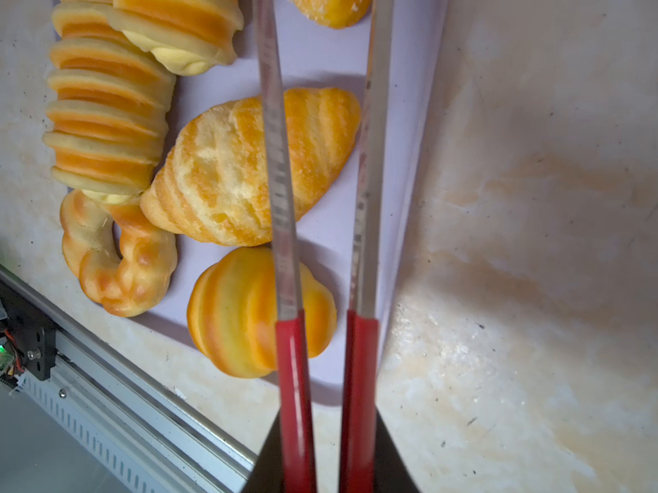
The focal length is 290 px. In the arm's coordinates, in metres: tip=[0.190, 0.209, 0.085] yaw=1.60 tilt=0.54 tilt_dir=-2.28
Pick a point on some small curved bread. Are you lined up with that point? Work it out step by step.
Small curved bread: at (126, 285)
Going straight down, the gripper lands at: (377, 329)
Offset right in the image ≈ -0.171 m
Offset up in the image ≈ 0.016 m
Image right, in the arm's axes = (cos(yaw), sin(yaw)) = (cos(1.60), sin(1.60)) = (-0.029, 1.000)
Image up, in the arm's axes = (-sin(yaw), cos(yaw)) = (-1.000, -0.029)
Move = offset right × image right + offset up × image up = -0.171 × (-0.029, 1.000) + 0.016 × (-1.000, -0.029) = (-0.011, -0.171) m
Target = tip + move = (0.190, 0.209) + (-0.011, -0.171) = (0.179, 0.038) m
Distance to move = √((-0.011)² + (-0.171)²) = 0.171 m
Lined up (within 0.02 m)? 0.171 ≥ 0.02, so no
